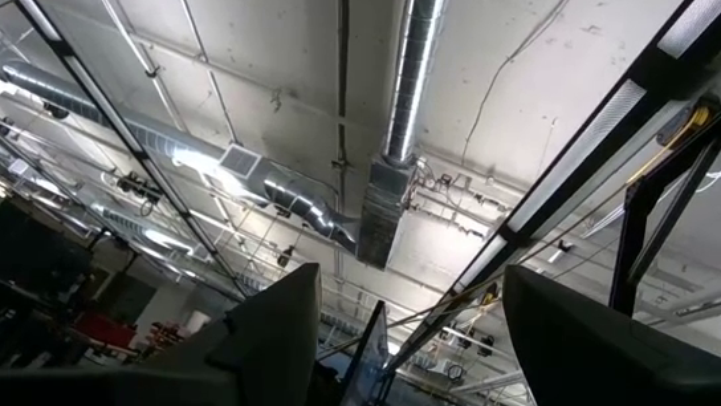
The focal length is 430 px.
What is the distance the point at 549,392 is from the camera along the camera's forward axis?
0.08 m

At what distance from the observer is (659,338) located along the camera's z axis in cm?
6.5

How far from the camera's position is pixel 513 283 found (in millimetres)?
98

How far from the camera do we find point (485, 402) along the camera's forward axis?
181.06 inches

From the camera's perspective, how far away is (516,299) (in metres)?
0.10

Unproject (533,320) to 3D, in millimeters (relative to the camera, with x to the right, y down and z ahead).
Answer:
(36, 25, 88)

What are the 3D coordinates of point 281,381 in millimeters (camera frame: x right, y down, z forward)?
(-14, 31, 75)

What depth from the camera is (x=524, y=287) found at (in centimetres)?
9.3

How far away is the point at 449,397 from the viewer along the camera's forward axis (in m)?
4.63

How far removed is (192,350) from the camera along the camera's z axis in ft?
0.20

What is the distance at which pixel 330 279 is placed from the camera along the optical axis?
5190 mm

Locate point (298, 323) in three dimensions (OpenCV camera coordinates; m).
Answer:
(-0.012, 0.023, 0.083)
